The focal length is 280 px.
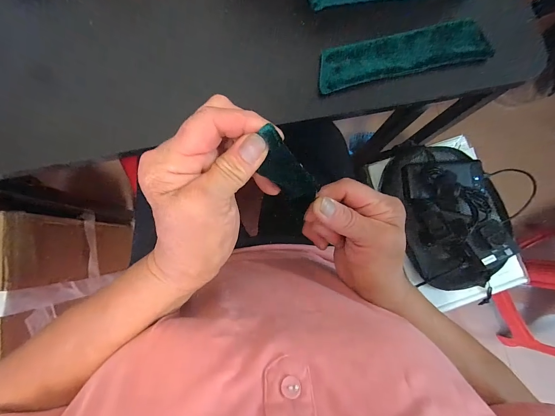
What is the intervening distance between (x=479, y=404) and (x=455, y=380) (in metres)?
0.017

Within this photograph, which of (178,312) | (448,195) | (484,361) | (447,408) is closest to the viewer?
(447,408)

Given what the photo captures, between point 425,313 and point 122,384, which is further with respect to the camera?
point 425,313

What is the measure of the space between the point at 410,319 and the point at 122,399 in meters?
0.232

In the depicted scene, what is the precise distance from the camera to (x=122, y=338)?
204 millimetres

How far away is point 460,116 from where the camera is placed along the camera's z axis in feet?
1.818

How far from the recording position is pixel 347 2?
28.5cm

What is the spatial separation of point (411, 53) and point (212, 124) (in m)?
0.233

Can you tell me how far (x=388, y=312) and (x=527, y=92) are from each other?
1304 mm

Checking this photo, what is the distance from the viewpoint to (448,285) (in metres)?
0.523

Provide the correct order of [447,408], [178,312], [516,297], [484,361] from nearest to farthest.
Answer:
[447,408], [178,312], [484,361], [516,297]

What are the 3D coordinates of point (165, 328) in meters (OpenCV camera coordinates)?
(-0.084, 0.091, 0.208)

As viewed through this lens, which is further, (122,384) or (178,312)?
(178,312)

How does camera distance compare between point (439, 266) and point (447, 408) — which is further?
point (439, 266)

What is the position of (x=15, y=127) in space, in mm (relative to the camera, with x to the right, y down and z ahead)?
(-503, -155, 531)

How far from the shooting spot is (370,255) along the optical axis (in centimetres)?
23.1

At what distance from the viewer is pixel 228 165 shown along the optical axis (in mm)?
175

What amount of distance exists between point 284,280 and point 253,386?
11.6cm

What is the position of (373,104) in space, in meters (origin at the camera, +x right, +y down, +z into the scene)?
(0.099, -0.107, 0.286)

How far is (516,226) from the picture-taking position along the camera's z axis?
1156 mm

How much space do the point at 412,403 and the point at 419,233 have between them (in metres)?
0.413

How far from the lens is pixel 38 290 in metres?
0.568

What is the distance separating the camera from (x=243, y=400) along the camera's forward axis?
164 mm
